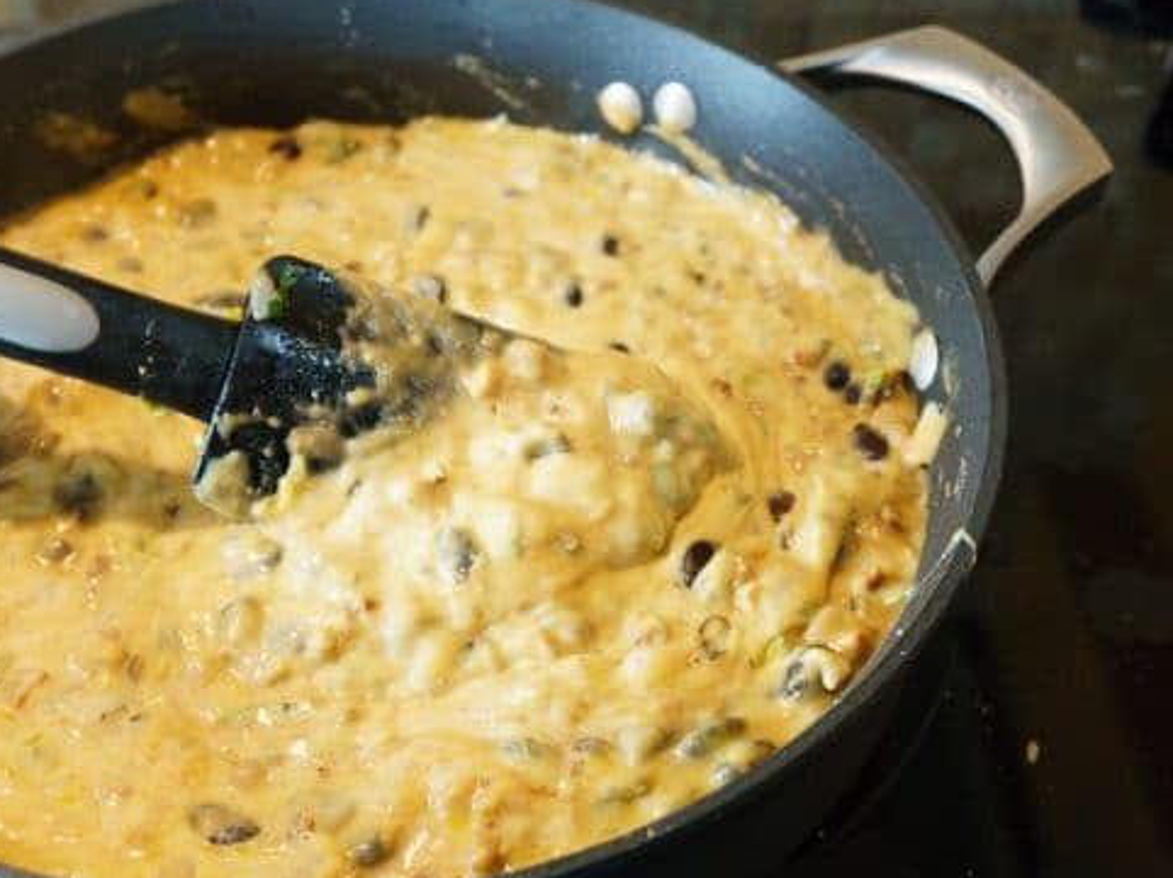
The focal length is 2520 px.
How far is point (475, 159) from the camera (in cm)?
68.3
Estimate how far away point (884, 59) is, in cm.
61.2
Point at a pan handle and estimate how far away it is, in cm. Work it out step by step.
Location: (998, 100)
Opposite edges: (874, 37), (1086, 188)
Apparent span = sqrt((1086 - 874)**2 + (188 - 37)**2) = 260 px
Physical span ~ 6.1 cm
Depth = focal length * physical span / apparent span = 2520 * 6.1 / 260 = 59.1 cm
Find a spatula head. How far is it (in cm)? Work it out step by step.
Location: (324, 378)
Opposite edges: (195, 468), (439, 305)
Apparent span = sqrt((439 - 195)**2 + (468 - 305)**2) = 293 px
Physical span ~ 6.6 cm
Depth = focal length * physical span / apparent span = 2520 * 6.6 / 293 = 56.8 cm
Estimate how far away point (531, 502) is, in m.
0.559
